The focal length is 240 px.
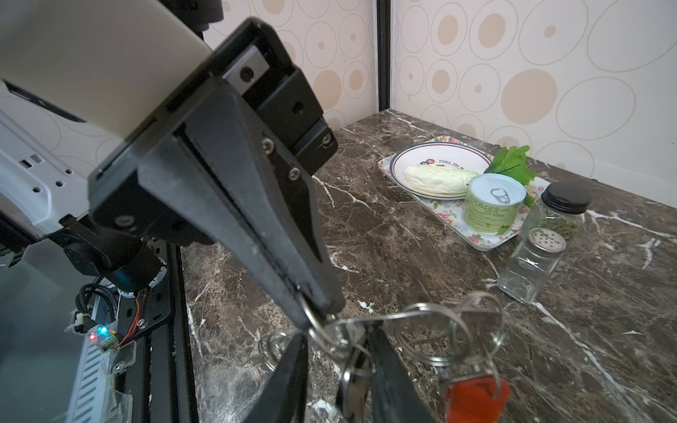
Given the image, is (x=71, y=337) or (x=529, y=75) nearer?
(x=71, y=337)

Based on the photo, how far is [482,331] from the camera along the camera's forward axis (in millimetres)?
274

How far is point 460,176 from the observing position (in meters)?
0.41

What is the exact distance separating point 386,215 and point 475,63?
44.0 centimetres

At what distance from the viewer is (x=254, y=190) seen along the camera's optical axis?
0.08m

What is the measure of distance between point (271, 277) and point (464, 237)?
37.5 centimetres

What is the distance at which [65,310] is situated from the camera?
0.38 meters

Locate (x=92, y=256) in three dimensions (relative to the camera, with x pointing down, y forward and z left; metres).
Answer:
(0.056, 0.297, 0.310)

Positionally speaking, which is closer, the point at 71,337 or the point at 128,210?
the point at 128,210

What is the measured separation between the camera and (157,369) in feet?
0.97

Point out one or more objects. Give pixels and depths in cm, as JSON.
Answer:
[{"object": "dark key", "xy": [353, 384], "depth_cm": 7.1}]

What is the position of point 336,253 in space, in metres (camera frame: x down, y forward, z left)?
(0.070, 0.393, 0.002)

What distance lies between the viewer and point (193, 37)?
94mm

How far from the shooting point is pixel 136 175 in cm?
8.9

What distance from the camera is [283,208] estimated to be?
81 mm

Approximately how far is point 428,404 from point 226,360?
0.24 m

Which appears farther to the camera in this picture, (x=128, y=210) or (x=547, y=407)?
(x=547, y=407)

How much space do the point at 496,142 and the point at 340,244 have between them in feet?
1.63
